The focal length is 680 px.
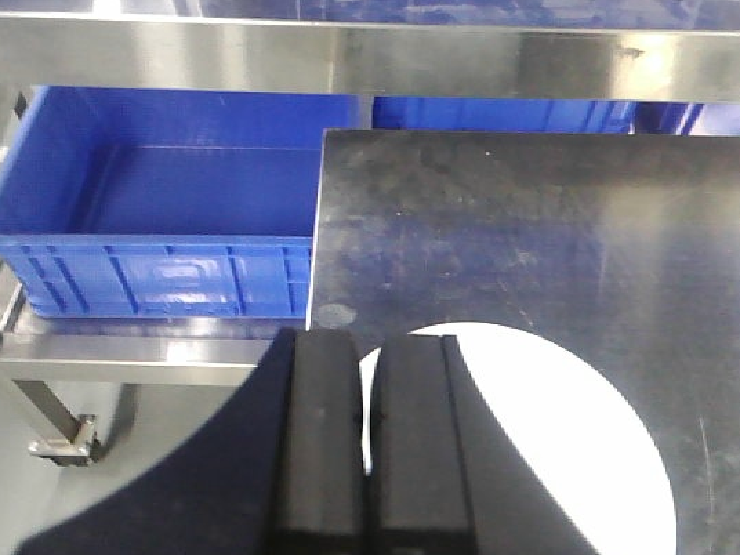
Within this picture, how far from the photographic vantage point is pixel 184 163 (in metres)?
1.051

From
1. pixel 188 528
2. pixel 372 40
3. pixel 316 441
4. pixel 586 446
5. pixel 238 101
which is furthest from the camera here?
pixel 238 101

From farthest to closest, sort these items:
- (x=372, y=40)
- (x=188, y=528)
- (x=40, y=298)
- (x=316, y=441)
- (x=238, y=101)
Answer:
(x=238, y=101) → (x=40, y=298) → (x=372, y=40) → (x=316, y=441) → (x=188, y=528)

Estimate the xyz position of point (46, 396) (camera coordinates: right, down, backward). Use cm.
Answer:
(-47.5, 17.5, -101.2)

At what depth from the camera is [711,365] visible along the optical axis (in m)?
0.413

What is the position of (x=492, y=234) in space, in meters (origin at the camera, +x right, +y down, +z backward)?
(0.084, -0.030, -0.472)

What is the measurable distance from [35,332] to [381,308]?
0.623 meters

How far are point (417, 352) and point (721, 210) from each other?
448mm

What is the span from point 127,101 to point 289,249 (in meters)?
0.414

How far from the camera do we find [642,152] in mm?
516

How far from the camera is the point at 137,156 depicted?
105.8 centimetres

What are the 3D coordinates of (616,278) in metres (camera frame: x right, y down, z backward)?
(0.160, 0.000, -0.451)

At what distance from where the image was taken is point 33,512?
1167mm

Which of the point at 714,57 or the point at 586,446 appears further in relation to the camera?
the point at 714,57

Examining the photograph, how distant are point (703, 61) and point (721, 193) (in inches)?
3.77

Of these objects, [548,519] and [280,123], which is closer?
[548,519]

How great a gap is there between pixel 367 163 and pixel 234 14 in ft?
0.468

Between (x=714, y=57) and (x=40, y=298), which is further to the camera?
(x=40, y=298)

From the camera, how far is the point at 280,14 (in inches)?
17.30

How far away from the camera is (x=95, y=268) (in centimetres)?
80.6

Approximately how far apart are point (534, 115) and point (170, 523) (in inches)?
37.98

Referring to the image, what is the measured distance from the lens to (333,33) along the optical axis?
440 mm

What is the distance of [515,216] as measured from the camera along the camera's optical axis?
1.578ft
